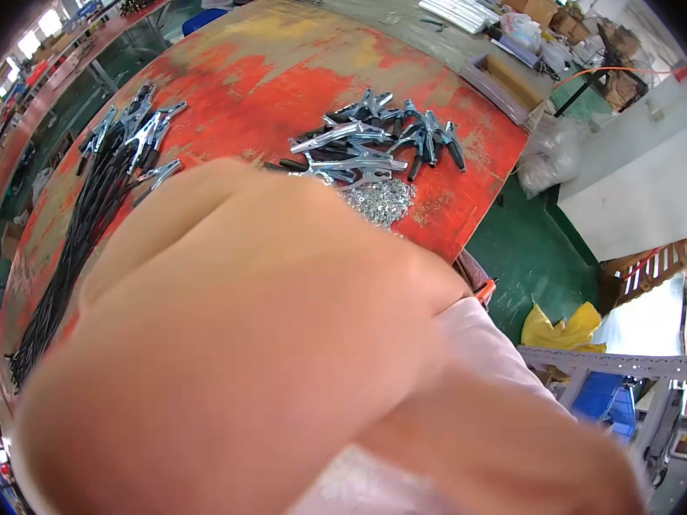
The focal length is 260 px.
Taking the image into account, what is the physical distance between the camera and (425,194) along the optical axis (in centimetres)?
50.5

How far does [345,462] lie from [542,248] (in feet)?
5.722

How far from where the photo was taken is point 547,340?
1.007 meters

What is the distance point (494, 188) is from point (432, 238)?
0.224 m

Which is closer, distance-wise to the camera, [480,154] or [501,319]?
[480,154]

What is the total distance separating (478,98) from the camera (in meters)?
0.589

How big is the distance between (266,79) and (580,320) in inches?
67.55

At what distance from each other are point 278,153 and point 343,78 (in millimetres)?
281

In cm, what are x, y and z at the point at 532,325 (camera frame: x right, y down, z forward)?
(105.4, 36.1, 114.7)

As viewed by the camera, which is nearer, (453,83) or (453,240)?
(453,240)

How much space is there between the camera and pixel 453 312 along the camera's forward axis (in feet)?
0.708

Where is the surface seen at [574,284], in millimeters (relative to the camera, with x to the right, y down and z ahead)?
(1577, 155, 1269)

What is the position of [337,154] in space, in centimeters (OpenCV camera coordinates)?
(-1.0, -18.2, 44.2)

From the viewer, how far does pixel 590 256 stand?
1.246 meters

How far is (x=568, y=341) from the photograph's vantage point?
93.9cm

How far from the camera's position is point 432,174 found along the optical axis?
20.27 inches

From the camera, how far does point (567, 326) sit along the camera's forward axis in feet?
3.267

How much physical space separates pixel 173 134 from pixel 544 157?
180.5 cm

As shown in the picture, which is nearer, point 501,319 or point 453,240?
point 453,240

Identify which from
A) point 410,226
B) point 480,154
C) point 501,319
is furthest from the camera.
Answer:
point 501,319

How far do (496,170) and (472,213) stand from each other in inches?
6.04

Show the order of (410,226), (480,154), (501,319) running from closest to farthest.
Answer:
(410,226) < (480,154) < (501,319)

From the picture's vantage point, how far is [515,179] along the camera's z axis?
138.0cm
